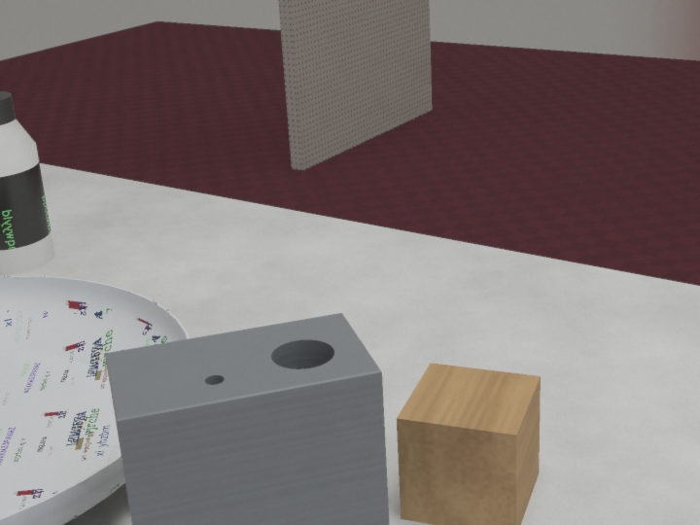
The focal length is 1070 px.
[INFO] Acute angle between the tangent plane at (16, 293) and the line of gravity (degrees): 18
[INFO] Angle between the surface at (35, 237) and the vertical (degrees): 1
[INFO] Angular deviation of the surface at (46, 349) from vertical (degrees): 69
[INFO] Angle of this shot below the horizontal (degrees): 22
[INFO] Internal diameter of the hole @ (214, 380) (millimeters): 6
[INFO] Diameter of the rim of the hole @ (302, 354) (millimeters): 19
